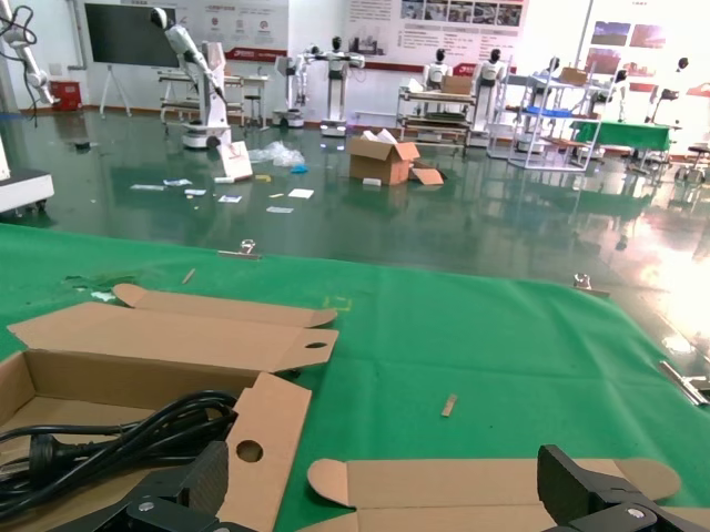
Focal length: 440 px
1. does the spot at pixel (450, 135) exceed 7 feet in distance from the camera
yes
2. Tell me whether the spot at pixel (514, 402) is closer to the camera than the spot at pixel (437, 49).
yes
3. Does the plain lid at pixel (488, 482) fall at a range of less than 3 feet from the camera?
yes
